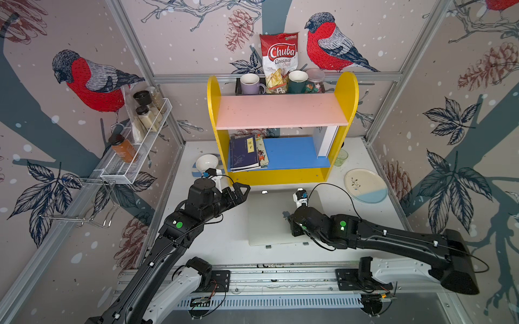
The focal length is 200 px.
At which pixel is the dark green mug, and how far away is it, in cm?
(297, 78), 86.4 cm
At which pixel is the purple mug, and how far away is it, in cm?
(250, 85), 82.6 cm
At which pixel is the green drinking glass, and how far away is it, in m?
(342, 155), 1.105 m
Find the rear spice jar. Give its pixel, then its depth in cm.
(157, 99), 86.1 cm
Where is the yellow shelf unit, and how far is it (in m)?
(276, 131), 1.244 m
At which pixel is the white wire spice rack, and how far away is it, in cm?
(95, 200), 66.2 cm
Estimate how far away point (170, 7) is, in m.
0.755
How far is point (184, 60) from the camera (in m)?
0.904
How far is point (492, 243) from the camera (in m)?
0.605
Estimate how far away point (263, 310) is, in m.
0.695
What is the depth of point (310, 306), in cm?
69.8
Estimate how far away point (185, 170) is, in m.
1.066
